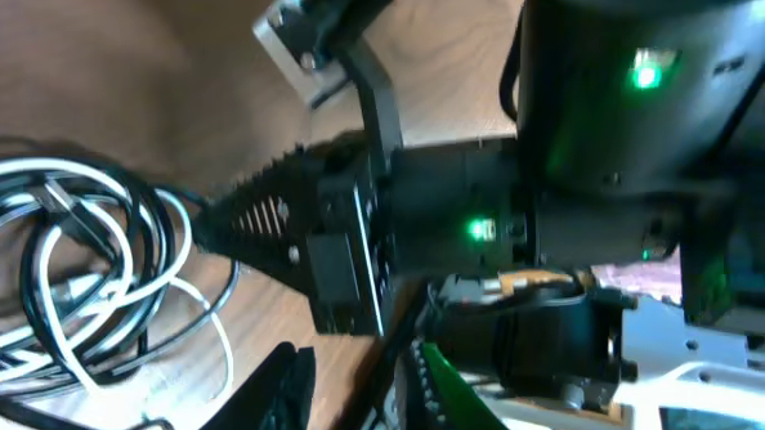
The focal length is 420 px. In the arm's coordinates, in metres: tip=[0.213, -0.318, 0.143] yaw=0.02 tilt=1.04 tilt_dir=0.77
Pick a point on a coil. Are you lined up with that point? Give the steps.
Coil: at (71, 269)
Going straight down, the gripper lands at: (105, 326)
Offset right in the image ≈ -0.012 m
Offset up in the image ≈ 0.024 m
Image right, in the arm's axes = (cos(yaw), sin(yaw)) = (cos(0.02), sin(0.02)) = (1.000, 0.020)
Image up, in the arm's axes = (-sin(yaw), cos(yaw)) = (-0.020, 1.000)
Move = offset right · image right + offset up · image up = -0.012 · (1.000, 0.020) + 0.024 · (-0.020, 1.000) = (-0.012, 0.024) m
New position = tip + move = (0.213, -0.318) + (-0.012, 0.024) = (0.201, -0.294) m
Length of the move = √((-0.012)² + 0.024²) = 0.027 m
Lined up (within 0.02 m)? 0.027 ≥ 0.02, so no
